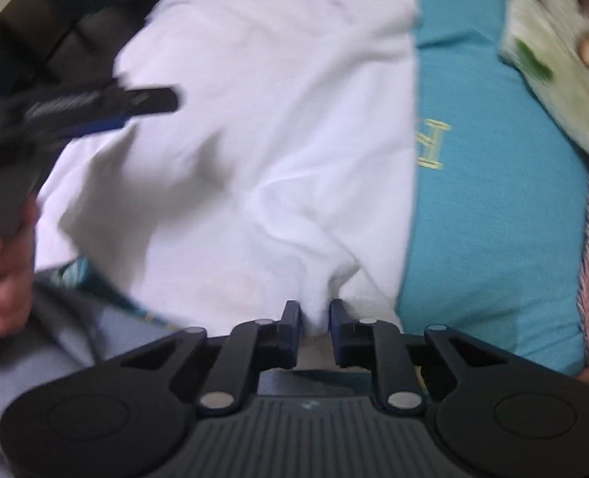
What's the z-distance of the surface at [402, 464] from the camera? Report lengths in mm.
roughly 41 mm
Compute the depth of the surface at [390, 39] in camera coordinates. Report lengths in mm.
roughly 226 mm
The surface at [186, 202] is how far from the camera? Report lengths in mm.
roughly 237 mm
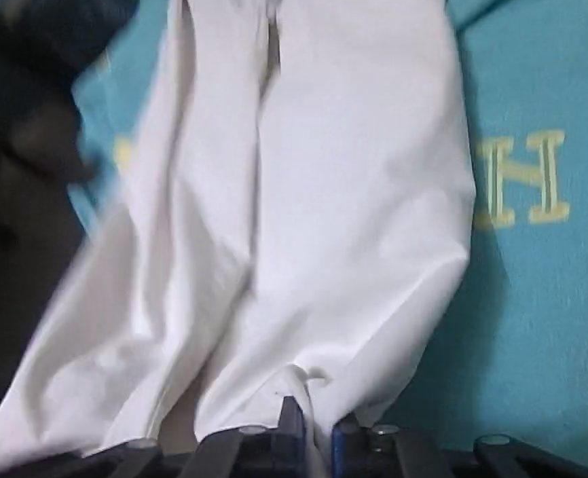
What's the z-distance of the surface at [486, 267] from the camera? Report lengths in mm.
roughly 201 mm
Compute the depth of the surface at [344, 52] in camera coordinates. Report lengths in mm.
roughly 277 mm
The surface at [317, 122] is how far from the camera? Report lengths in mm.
roughly 265 mm
